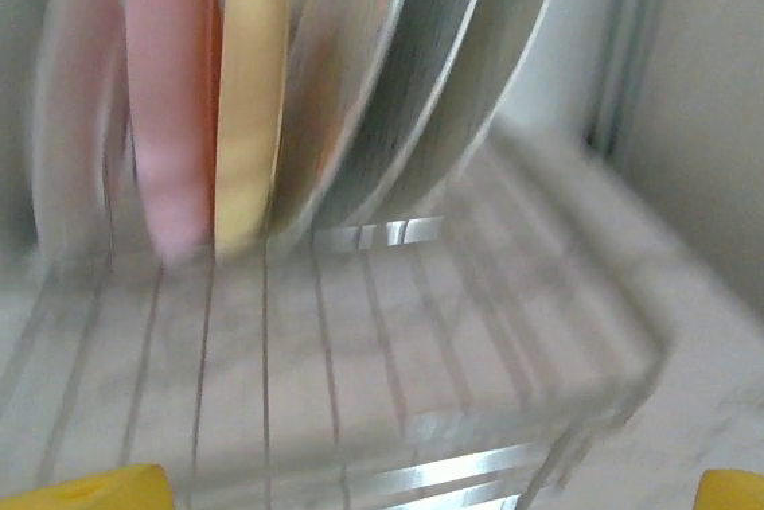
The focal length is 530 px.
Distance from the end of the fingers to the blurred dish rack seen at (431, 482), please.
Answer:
155 mm
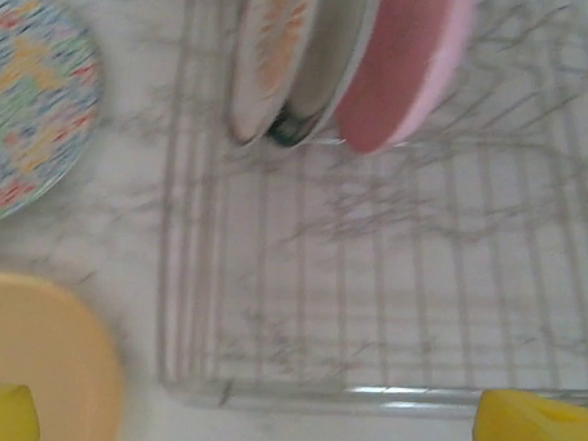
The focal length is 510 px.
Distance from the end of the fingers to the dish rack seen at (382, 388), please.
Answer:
312 mm
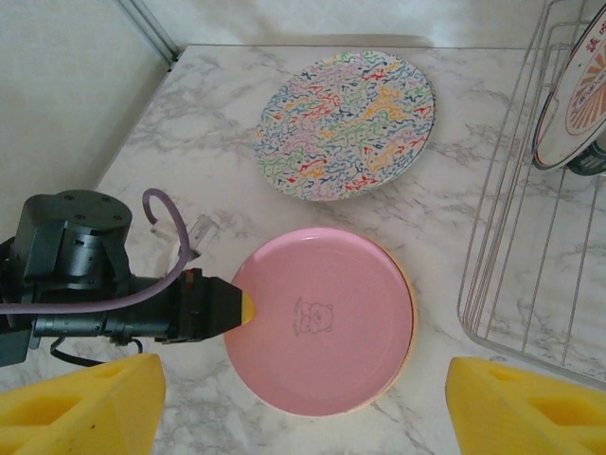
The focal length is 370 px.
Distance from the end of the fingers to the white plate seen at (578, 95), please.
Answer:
421 mm
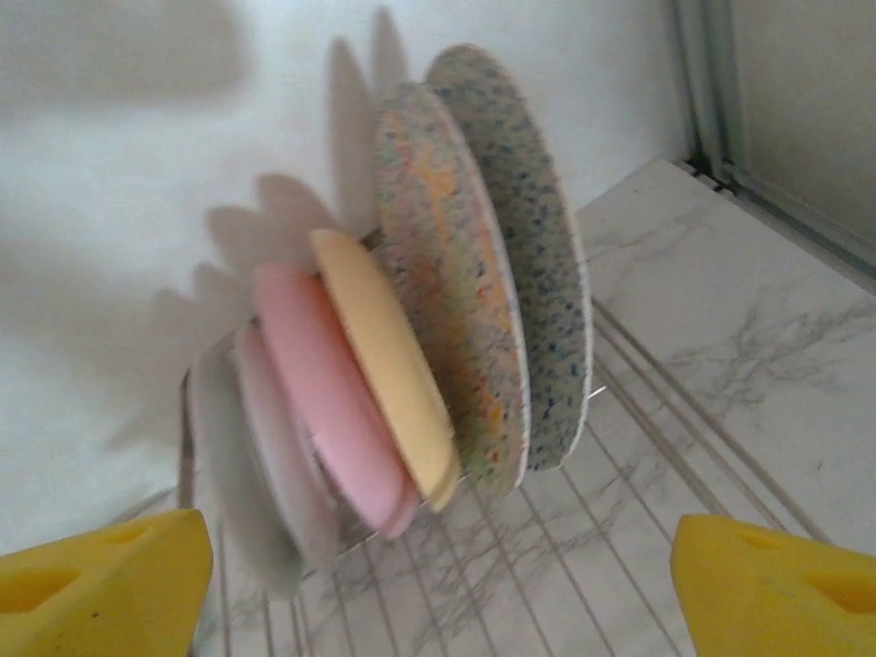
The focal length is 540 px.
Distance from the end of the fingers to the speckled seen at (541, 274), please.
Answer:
159 mm
